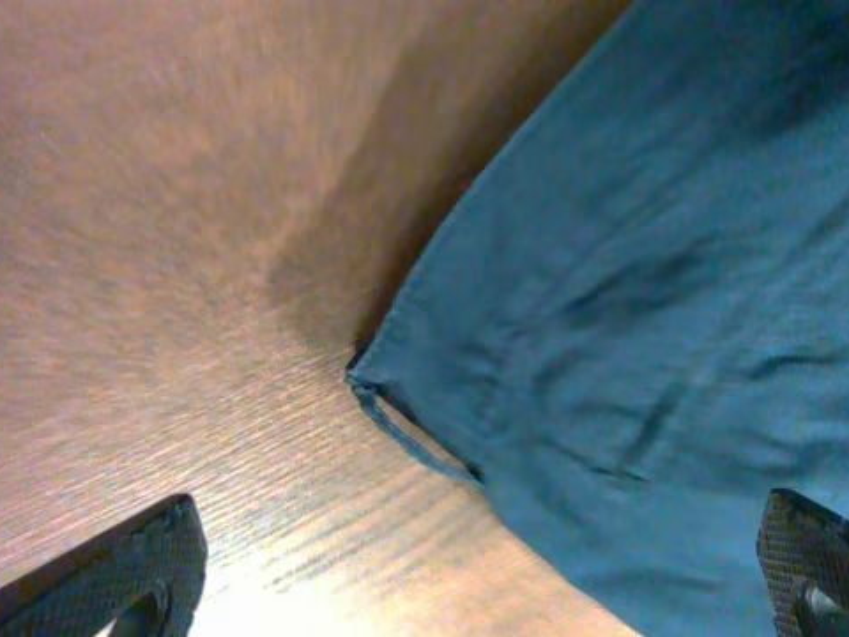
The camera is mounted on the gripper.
- In 3D, how far are the fingertips from the blue fabric at 722,308?
- around 12.9 cm
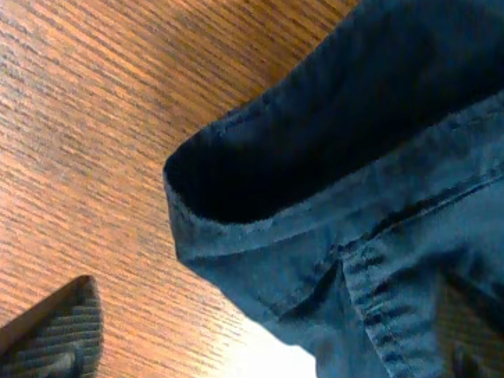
- In 3D, how far are the fingertips from the garment at 478,146?
- around 6.0 cm
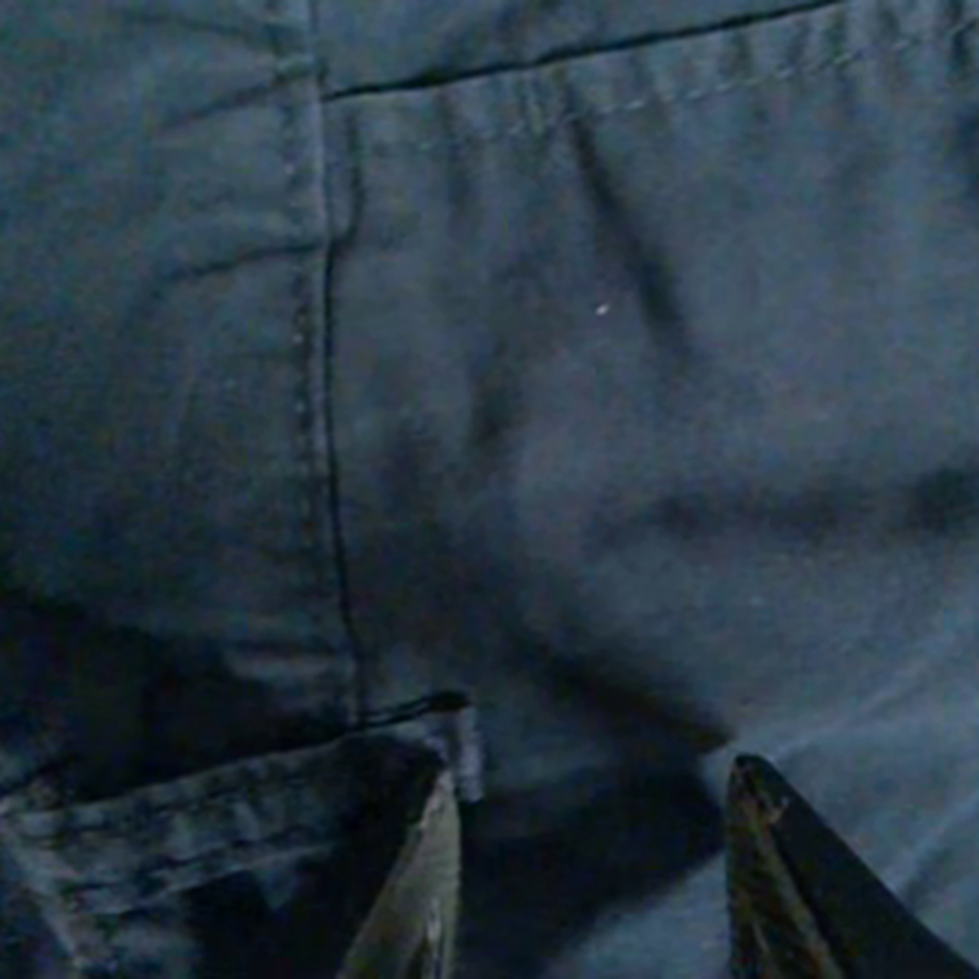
- In 3D, how far are the fingertips from the garment at 545,398?
- around 4.5 cm
